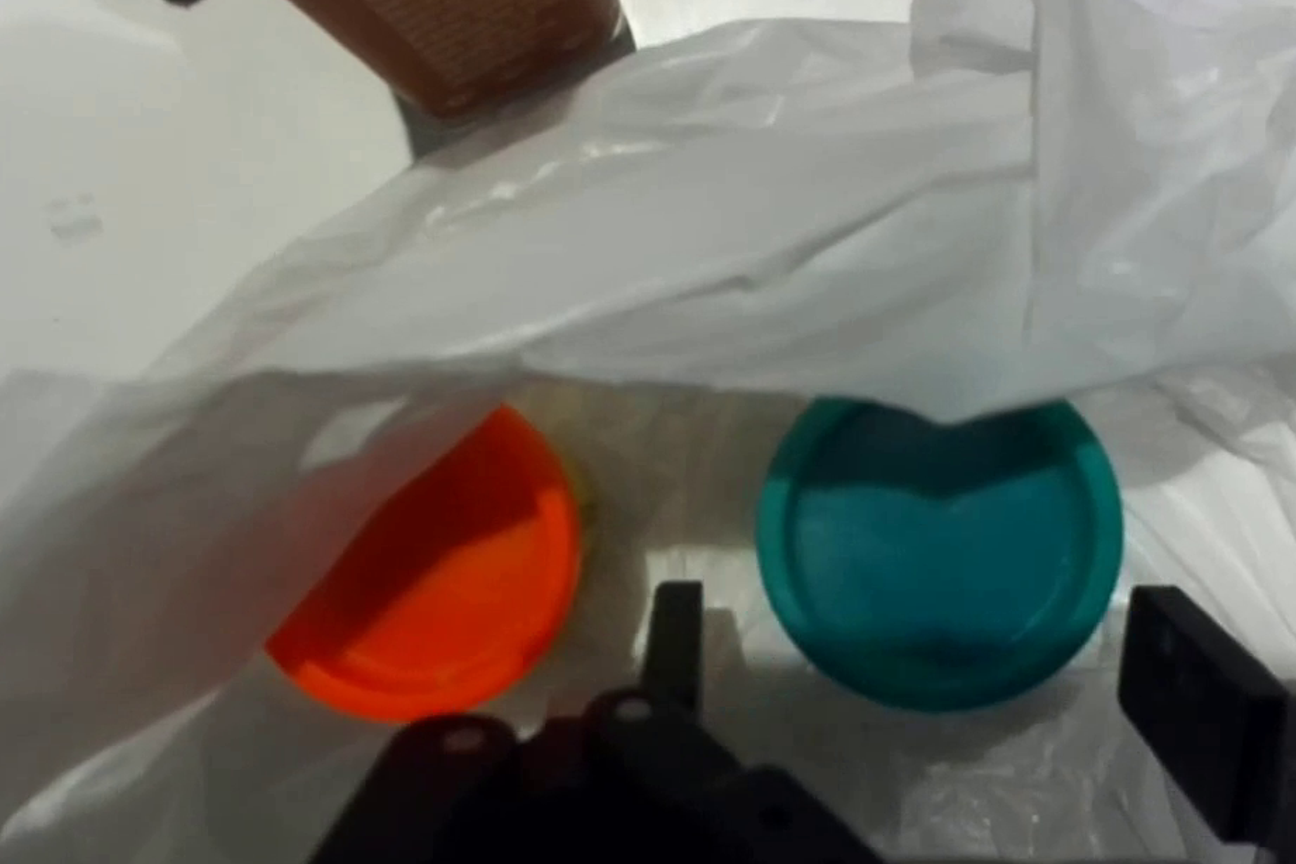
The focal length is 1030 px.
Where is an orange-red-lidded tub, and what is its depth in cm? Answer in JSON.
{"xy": [464, 614], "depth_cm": 17.9}
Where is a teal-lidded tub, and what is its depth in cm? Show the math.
Location: (943, 558)
Edges: (758, 553), (1122, 560)
Span in pixels = sqrt((1122 - 758)^2 + (560 - 553)^2) = 364 px
Actual span ≈ 5.8 cm
Depth = focal length * actual span / span in pixels = 1030 * 5.8 / 364 = 16.4 cm
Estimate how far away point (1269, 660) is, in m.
0.190
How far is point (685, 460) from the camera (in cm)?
19.7
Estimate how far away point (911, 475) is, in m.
0.171
